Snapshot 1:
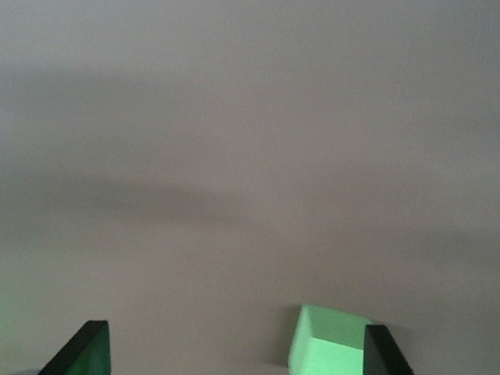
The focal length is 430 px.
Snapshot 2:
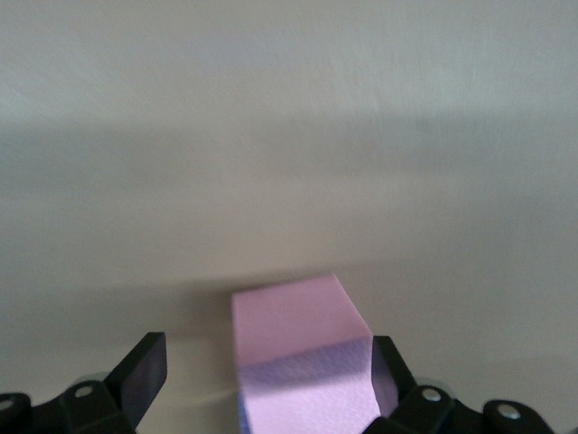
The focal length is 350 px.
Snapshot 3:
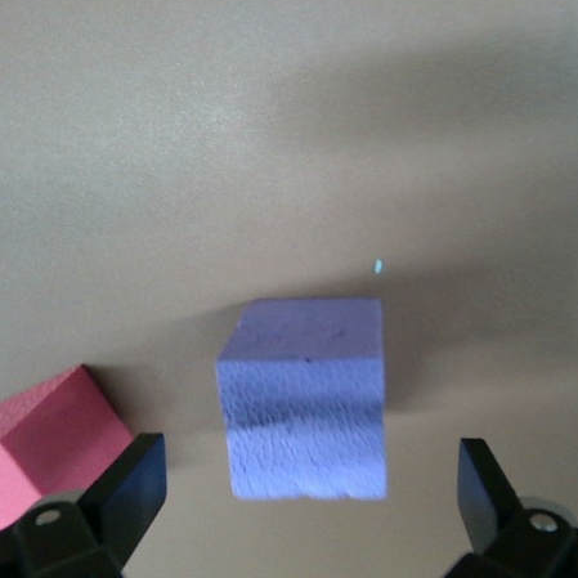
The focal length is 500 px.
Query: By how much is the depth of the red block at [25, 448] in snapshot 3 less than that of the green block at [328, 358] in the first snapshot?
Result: 0.145 m
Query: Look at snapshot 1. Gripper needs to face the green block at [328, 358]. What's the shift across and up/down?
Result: 0.060 m to the right, then 0.090 m down
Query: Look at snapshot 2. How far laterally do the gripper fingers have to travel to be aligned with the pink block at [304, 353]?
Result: 0.015 m to the right
